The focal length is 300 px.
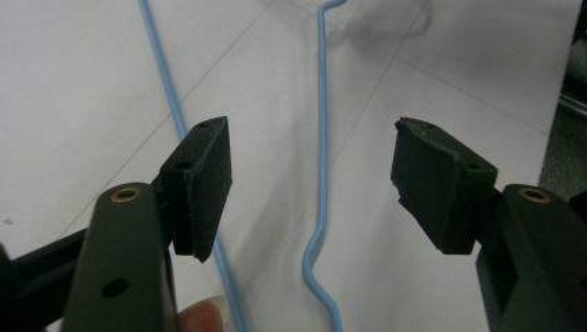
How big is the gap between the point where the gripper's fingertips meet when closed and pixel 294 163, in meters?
0.056

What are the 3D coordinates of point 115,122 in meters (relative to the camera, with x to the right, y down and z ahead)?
(-0.097, -0.024, 0.162)

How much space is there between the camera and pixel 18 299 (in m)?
0.059

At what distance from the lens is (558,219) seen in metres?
0.065

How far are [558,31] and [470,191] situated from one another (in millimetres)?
236

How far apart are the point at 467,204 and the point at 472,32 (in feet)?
0.625

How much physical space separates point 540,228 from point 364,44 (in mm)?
167

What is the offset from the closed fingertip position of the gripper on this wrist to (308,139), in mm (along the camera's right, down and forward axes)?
(3, -11, 62)

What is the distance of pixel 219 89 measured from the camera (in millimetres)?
177

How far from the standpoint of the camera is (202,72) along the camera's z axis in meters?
0.180

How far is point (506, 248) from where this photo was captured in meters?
0.070

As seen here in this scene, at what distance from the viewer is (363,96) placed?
0.605 ft

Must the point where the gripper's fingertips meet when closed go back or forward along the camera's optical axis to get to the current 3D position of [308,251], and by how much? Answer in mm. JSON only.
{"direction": "forward", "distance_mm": 36}

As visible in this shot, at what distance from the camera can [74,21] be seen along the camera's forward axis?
7.31 inches

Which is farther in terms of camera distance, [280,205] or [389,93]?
[389,93]

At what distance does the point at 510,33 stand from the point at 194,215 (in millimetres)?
255

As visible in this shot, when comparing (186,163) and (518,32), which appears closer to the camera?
(186,163)

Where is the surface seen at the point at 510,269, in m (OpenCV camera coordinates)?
(0.049, 0.023, 0.068)

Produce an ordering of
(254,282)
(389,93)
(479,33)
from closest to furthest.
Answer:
1. (254,282)
2. (389,93)
3. (479,33)

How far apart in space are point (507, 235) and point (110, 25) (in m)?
0.228

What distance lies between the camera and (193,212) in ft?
0.259

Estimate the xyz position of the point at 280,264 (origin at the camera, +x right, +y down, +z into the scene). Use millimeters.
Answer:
(-6, 47, 143)

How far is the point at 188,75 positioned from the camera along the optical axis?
178 mm

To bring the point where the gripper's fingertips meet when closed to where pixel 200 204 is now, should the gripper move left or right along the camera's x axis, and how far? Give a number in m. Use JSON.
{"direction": "left", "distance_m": 0.030}

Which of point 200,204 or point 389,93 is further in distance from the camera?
point 389,93

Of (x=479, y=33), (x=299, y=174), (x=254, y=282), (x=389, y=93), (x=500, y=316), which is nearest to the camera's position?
(x=500, y=316)

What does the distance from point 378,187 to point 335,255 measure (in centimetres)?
4.4
